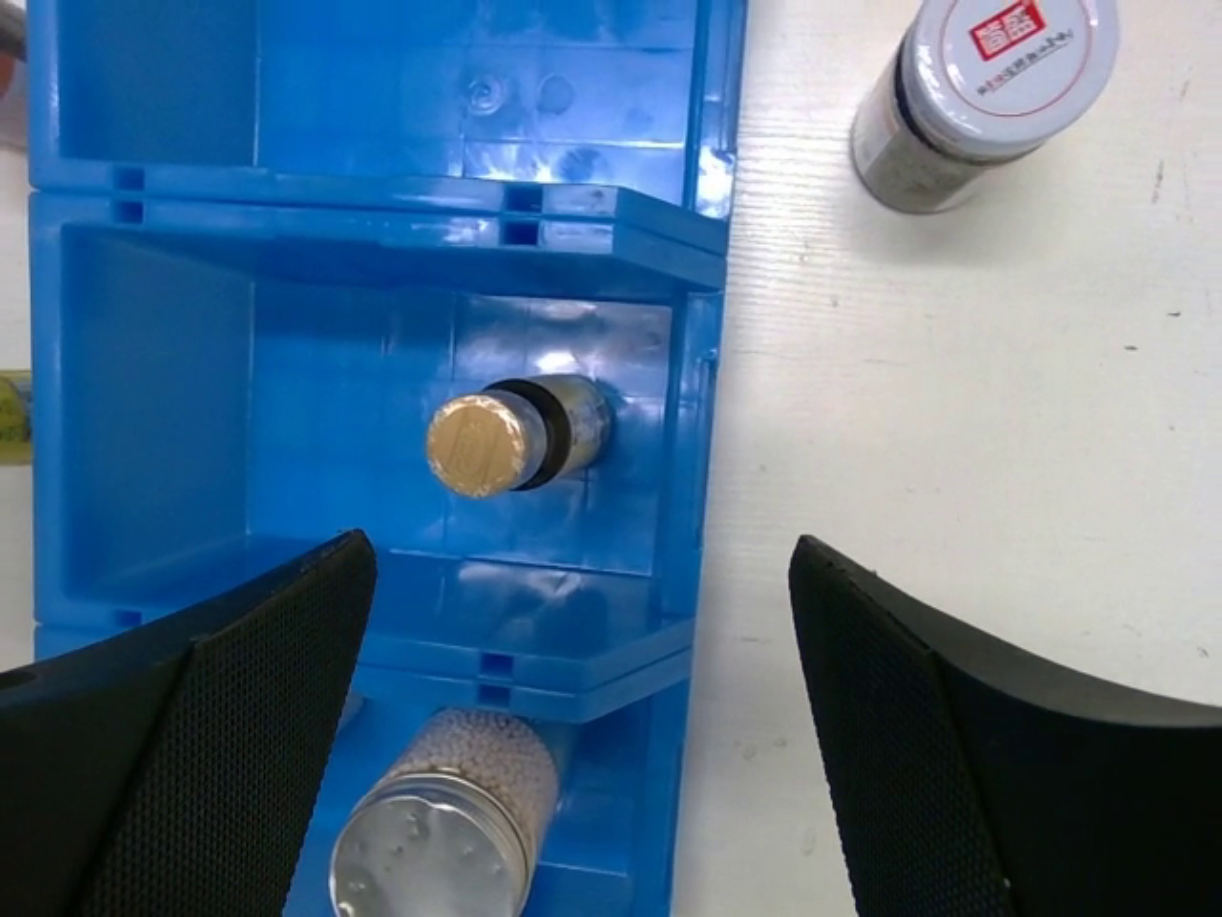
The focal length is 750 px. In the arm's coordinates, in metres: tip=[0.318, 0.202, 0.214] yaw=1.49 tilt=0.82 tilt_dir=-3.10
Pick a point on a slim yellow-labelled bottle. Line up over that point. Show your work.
Slim yellow-labelled bottle: pixel (10, 449)
Spot straight below the gripper: (653, 475)
Error right in the image ~ -0.263 m
Error up in the image ~ 0.011 m
Image right, in the arm's axes = (cos(yaw), sin(yaw)) = (cos(1.49), sin(1.49)) = (0.081, 0.997)
Image up, in the arm's axes = (-sin(yaw), cos(yaw)) = (-0.997, 0.081)
Move = error right * image right + error up * image up = -0.263 * (0.081, 0.997) + 0.011 * (-0.997, 0.081) = (-0.032, -0.261) m
Target = tip + move = (0.318, 0.202) + (-0.032, -0.261) = (0.286, -0.059) m
Length of the move = sqrt((-0.032)**2 + (-0.261)**2) = 0.263 m
Lined up before moving (within 0.02 m)? 0.263 >= 0.02, so no
